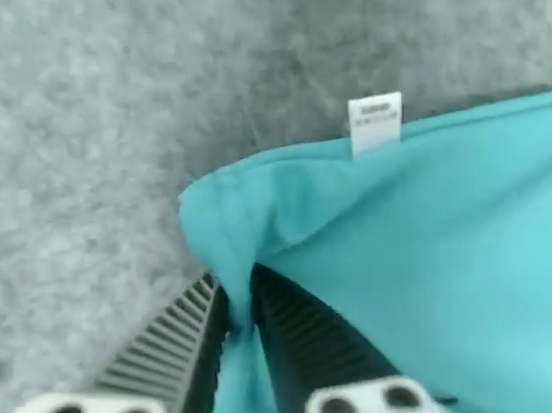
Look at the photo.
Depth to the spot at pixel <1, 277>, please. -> 13.5 cm.
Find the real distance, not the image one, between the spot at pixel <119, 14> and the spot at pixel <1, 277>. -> 9.4 cm.
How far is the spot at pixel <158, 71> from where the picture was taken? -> 12.0 cm.
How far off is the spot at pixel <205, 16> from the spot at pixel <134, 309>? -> 9.4 cm.
